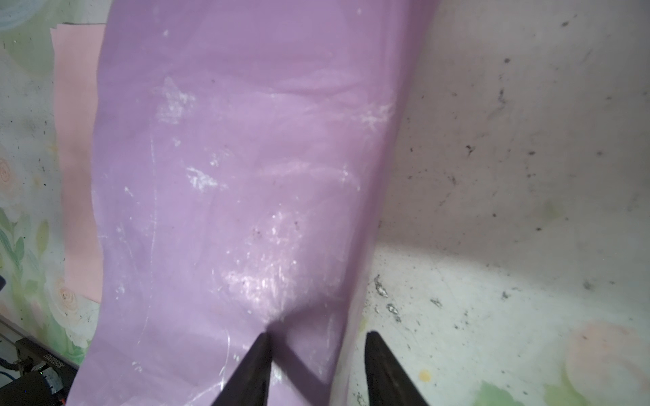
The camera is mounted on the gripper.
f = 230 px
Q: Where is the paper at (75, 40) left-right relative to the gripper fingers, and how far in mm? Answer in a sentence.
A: The TCP must translate sideways to align with the paper at (75, 40), by 228 mm to the left.
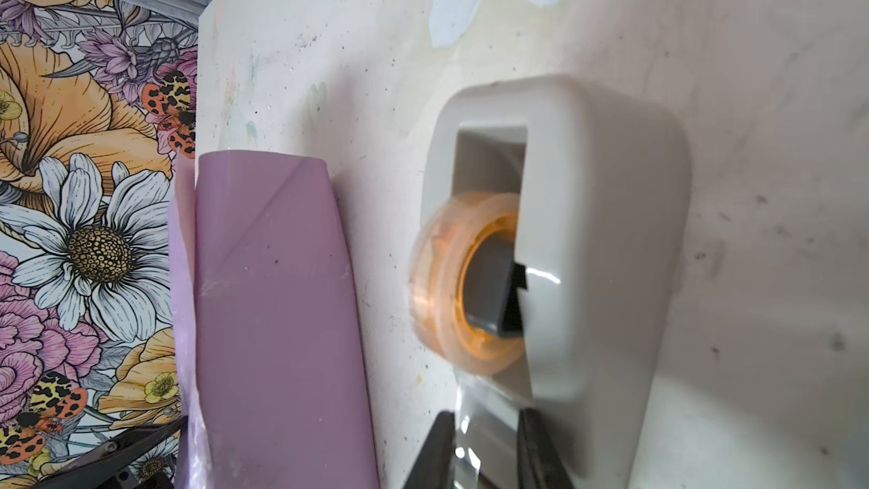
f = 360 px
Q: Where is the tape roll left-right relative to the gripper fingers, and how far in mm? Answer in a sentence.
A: The TCP must translate sideways to align with the tape roll, by 1 mm to the left.
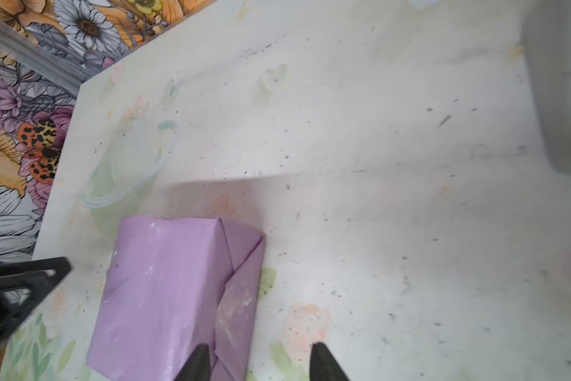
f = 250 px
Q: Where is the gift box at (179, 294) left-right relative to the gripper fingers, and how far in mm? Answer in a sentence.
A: The TCP must translate sideways to align with the gift box, by 58 mm to the left.
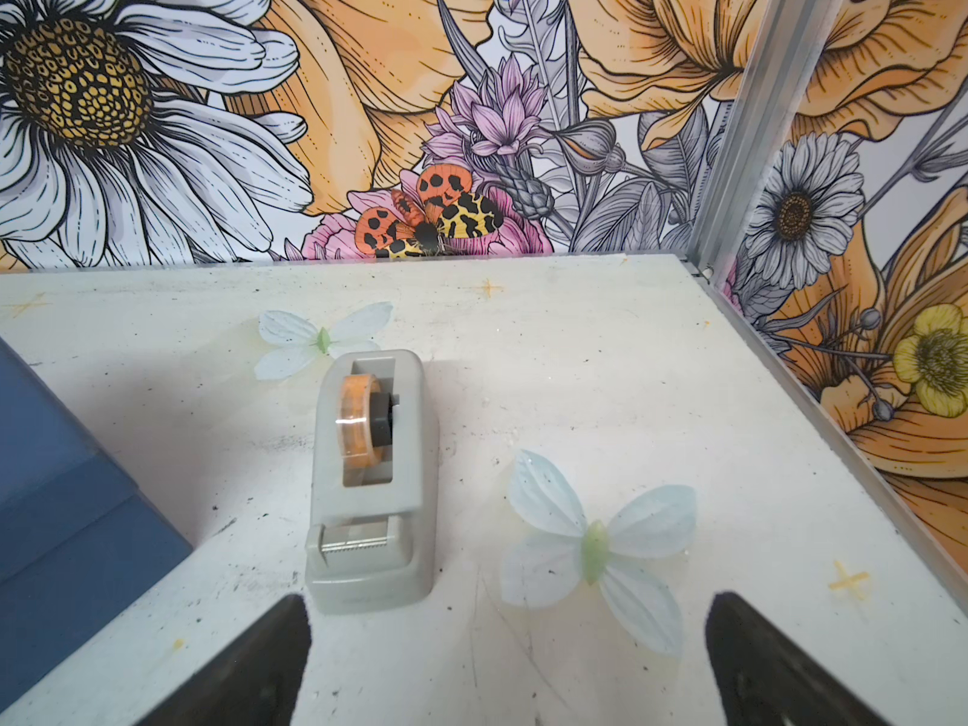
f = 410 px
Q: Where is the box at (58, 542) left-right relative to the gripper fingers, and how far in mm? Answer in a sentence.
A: The TCP must translate sideways to align with the box, by 165 mm to the left.
